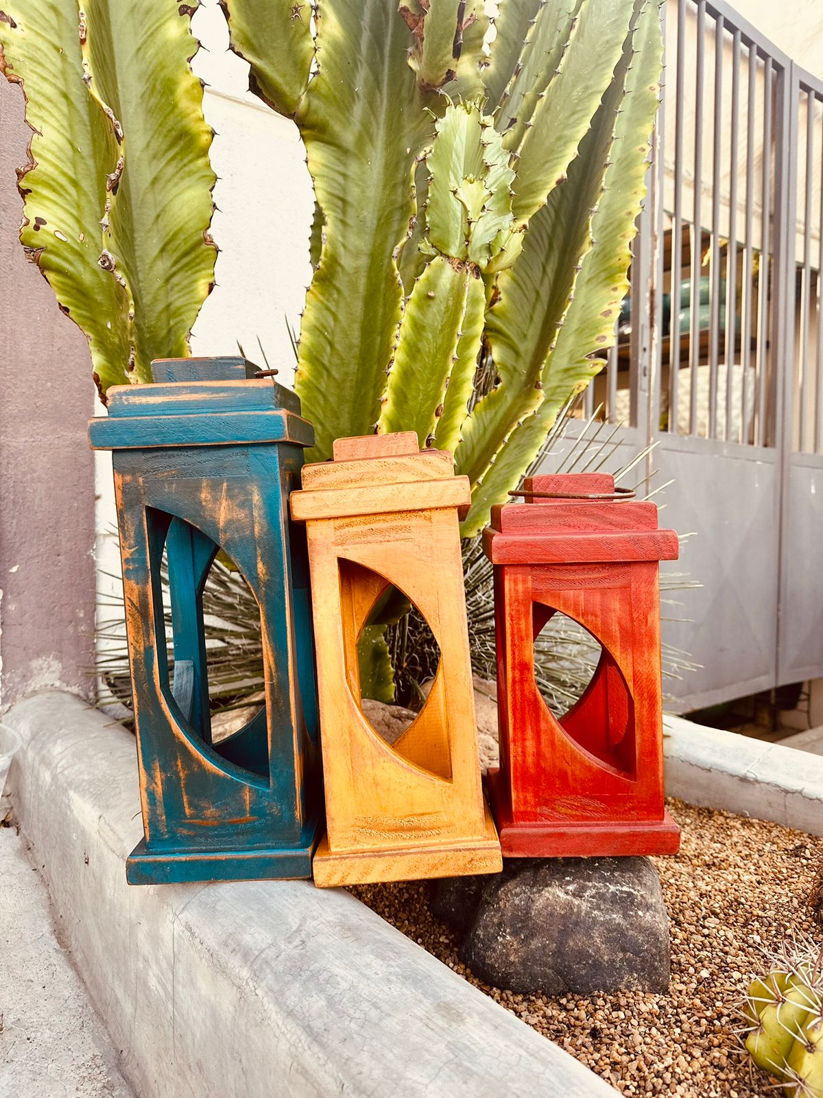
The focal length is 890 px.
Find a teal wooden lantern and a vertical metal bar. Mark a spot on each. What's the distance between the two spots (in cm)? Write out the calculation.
Teal wooden lantern: pixel (195, 512), depth ~ 66.5 cm
Vertical metal bar: pixel (782, 326), depth ~ 247.3 cm
Gap across the image ~ 132.8 cm
Depth gap = 247.3 - 66.5 = 180.8 cm
Distance = sqrt(gap across the image**2 + depth gap**2) = sqrt(132.8**2 + 180.8**2) = 224.3 cm
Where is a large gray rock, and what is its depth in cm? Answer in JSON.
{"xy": [568, 926], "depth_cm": 70.0}
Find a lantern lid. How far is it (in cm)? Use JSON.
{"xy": [201, 407], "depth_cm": 65.6}
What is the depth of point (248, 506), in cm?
66.2
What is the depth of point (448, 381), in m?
0.858
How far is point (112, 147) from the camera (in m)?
0.771
